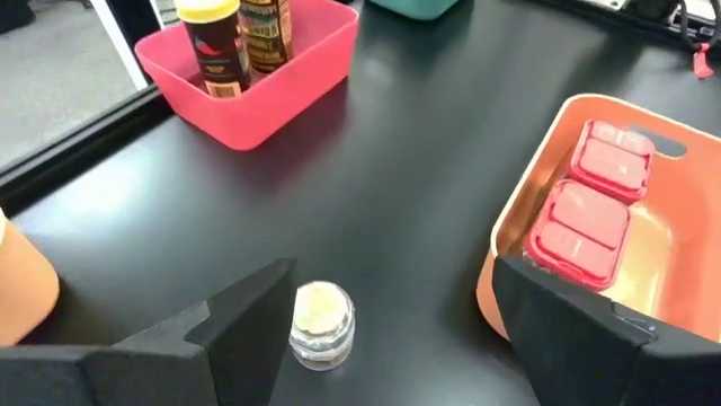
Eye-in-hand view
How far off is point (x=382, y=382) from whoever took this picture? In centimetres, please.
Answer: roughly 23.2 cm
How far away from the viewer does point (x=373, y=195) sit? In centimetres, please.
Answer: roughly 31.9 cm
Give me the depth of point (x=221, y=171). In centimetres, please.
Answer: roughly 32.7 cm
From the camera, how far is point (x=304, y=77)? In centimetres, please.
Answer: roughly 34.3 cm
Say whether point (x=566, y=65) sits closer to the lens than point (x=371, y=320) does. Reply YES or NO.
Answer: NO
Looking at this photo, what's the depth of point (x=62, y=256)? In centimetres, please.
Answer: roughly 27.2 cm
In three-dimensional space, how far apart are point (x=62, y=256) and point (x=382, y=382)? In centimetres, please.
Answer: roughly 25.4 cm
